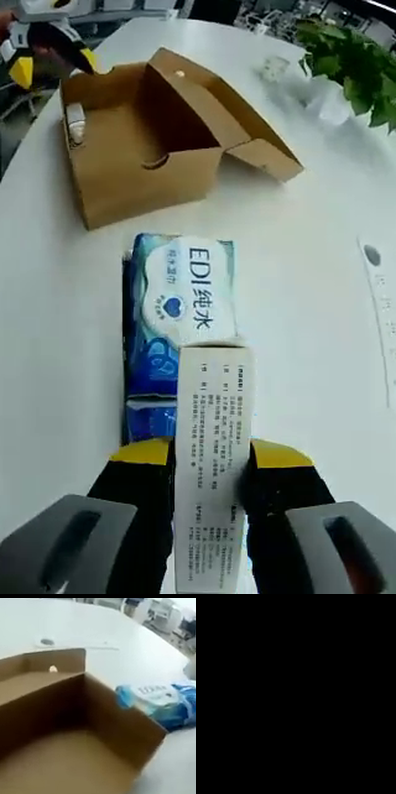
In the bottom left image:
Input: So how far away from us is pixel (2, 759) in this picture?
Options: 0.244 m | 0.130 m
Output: 0.244 m
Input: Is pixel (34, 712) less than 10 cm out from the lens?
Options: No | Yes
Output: No
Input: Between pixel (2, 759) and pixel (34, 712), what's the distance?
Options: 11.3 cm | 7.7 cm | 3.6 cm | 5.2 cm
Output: 7.7 cm
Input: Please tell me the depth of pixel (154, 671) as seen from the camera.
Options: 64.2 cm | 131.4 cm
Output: 64.2 cm
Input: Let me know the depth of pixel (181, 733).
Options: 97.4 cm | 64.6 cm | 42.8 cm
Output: 42.8 cm
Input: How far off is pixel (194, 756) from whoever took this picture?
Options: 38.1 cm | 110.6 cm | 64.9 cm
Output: 38.1 cm
